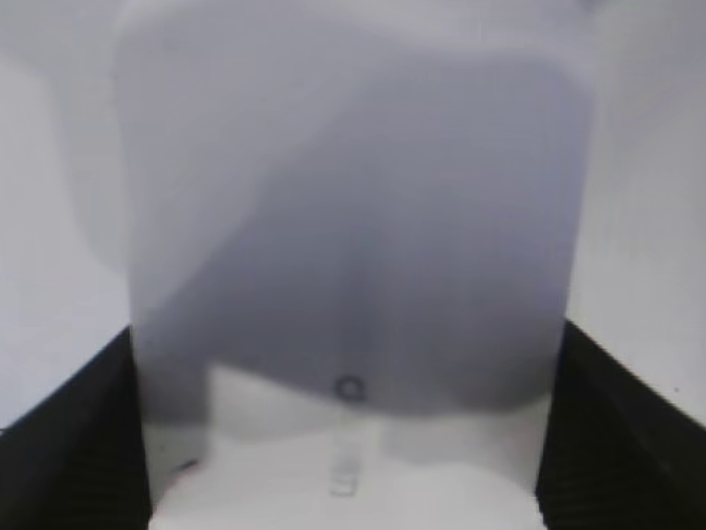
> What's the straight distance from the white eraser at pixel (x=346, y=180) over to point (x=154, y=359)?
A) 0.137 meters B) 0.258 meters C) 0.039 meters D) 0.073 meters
C) 0.039 meters
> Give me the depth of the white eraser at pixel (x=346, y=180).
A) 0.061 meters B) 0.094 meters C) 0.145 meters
B) 0.094 meters
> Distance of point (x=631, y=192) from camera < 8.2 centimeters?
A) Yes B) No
B) No
